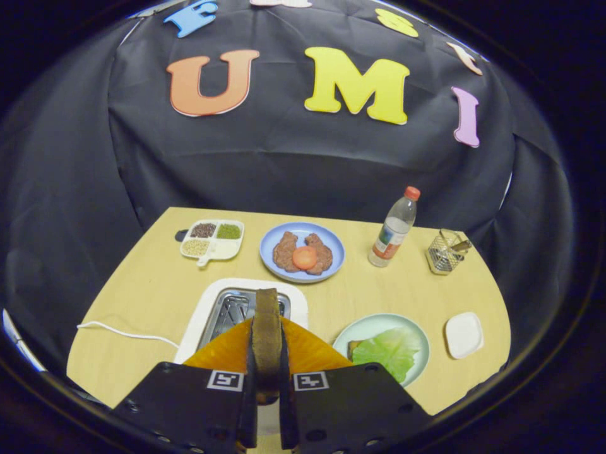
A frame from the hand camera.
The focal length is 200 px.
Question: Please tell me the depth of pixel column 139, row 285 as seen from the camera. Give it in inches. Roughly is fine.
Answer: ~13 inches.

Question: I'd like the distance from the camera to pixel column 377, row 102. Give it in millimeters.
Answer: ~524 millimeters.

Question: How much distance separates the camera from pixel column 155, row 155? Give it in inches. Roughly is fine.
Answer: ~21 inches.

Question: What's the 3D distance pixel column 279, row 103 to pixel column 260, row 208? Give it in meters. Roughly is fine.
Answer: ~0.44 meters.

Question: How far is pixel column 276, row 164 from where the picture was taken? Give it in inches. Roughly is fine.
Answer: ~26 inches.

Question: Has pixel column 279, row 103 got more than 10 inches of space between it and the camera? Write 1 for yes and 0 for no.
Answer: 1

